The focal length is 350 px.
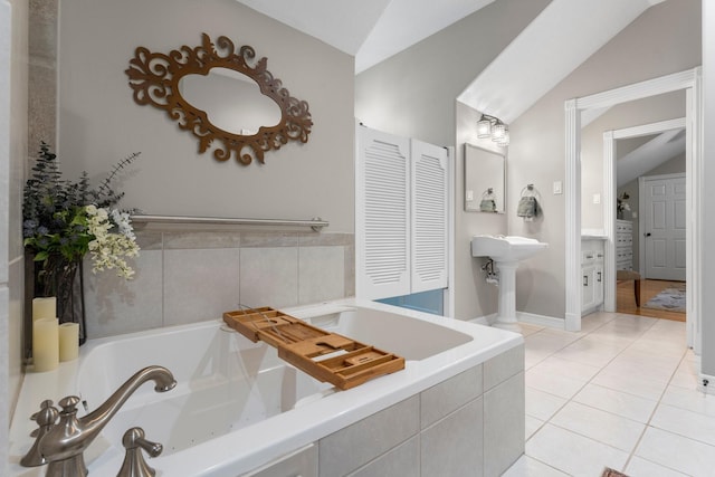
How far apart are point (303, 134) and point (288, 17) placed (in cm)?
60

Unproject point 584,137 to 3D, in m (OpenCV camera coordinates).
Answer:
(2.70, -1.19, 4.19)

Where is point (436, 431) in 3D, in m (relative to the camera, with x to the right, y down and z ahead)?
(0.22, 0.54, 0.99)

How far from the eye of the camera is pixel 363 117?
3.88 m

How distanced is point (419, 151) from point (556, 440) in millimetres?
1996

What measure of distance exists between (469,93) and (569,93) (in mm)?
1006

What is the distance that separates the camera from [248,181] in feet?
5.70

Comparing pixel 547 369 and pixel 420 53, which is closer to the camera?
pixel 547 369

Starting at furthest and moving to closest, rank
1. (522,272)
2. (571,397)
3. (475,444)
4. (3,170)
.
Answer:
(522,272) → (571,397) → (475,444) → (3,170)

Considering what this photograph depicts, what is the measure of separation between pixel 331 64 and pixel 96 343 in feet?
5.95

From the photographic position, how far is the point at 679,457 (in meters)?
1.42

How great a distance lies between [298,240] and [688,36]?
3.27 m

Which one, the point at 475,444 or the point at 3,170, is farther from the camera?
the point at 475,444

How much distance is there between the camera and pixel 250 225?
172cm

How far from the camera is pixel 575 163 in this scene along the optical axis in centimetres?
315

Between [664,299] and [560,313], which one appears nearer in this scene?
[560,313]

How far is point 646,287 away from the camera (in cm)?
560

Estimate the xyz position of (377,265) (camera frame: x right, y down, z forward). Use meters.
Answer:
(0.13, 0.18, 2.43)

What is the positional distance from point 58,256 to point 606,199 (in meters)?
4.78

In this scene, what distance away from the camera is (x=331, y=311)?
72.1 inches

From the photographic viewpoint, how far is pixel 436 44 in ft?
10.5

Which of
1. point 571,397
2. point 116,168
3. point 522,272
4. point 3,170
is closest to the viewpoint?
point 3,170

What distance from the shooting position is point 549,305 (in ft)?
10.9
